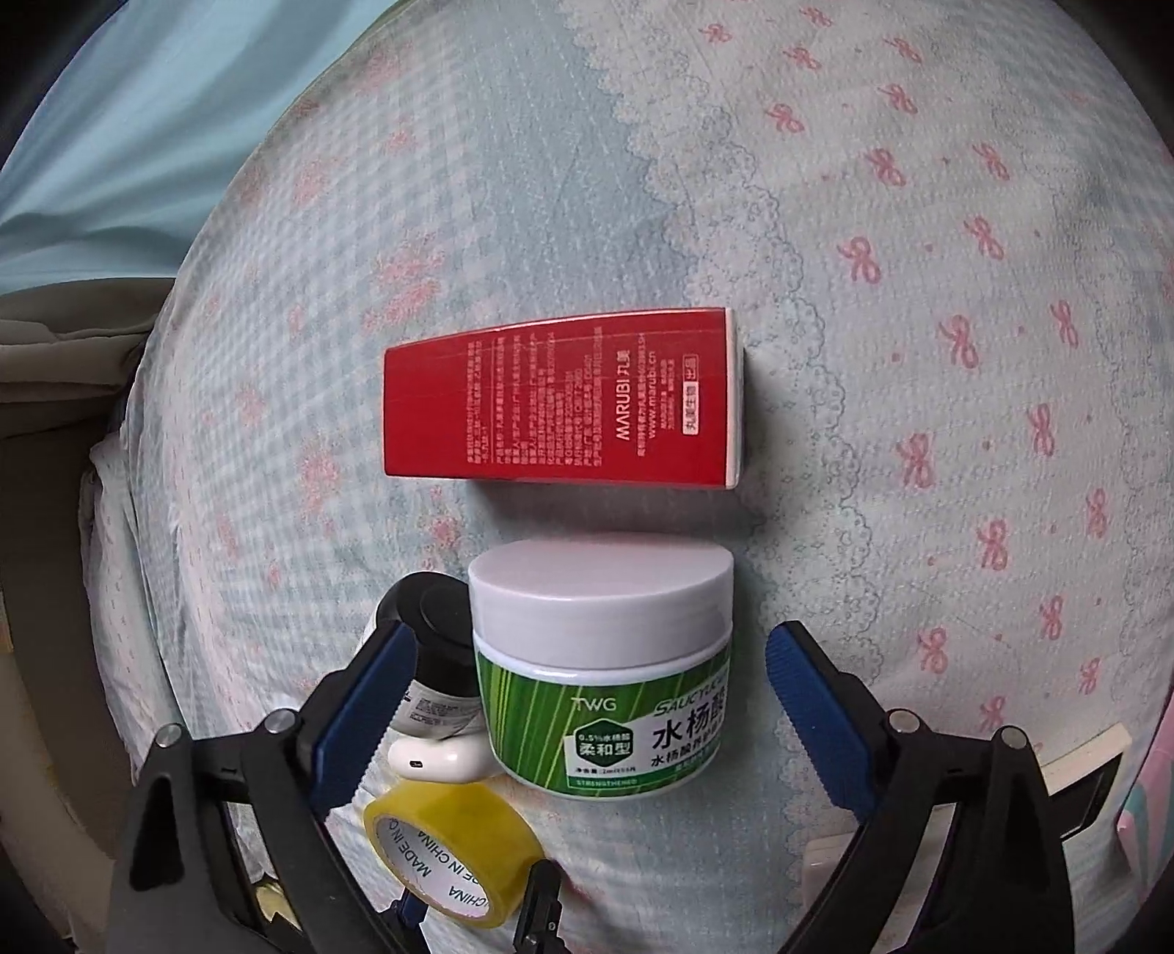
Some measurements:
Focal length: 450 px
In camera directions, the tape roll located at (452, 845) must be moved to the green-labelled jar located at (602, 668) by 6 cm to the right, 12 cm up and 7 cm back.
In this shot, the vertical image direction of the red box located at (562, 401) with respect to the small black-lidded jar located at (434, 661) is up.
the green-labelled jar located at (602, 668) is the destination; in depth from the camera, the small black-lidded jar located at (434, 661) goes closer
